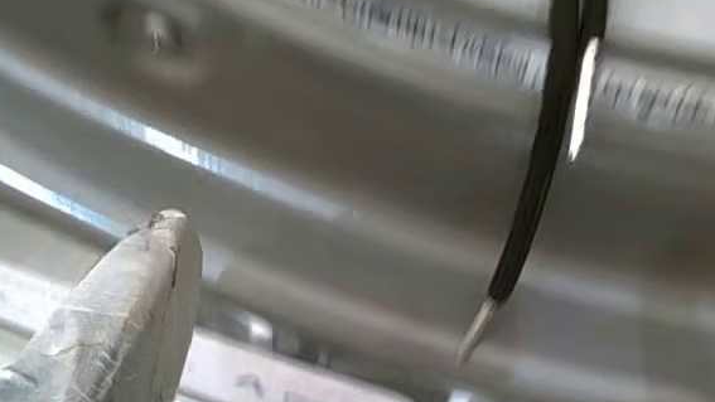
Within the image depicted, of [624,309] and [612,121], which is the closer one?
[612,121]

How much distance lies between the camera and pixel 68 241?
0.223 meters

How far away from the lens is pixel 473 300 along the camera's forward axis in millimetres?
204

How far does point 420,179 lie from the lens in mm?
181

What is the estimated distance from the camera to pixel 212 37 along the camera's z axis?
0.566 ft

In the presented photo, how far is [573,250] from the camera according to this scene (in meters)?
0.180

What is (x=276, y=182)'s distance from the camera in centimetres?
19.9

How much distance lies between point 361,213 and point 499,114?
1.97 inches

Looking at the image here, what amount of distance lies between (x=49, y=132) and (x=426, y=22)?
0.097 m

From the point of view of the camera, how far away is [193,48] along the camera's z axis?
0.177m

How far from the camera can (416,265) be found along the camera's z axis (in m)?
0.203

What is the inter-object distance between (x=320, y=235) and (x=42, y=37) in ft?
0.246

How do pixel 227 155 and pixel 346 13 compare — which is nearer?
pixel 346 13

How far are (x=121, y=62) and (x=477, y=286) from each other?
0.311ft

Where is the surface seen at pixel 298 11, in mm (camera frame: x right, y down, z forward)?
(-11, -35, 158)

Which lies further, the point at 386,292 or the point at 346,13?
the point at 386,292

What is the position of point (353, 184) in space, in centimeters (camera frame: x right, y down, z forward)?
(0.0, -0.4, 19.0)

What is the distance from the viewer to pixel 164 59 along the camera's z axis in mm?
183

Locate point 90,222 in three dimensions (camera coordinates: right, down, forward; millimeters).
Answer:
(-67, 6, 217)

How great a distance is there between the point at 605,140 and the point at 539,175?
0.050 ft

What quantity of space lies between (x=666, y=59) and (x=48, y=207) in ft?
0.507
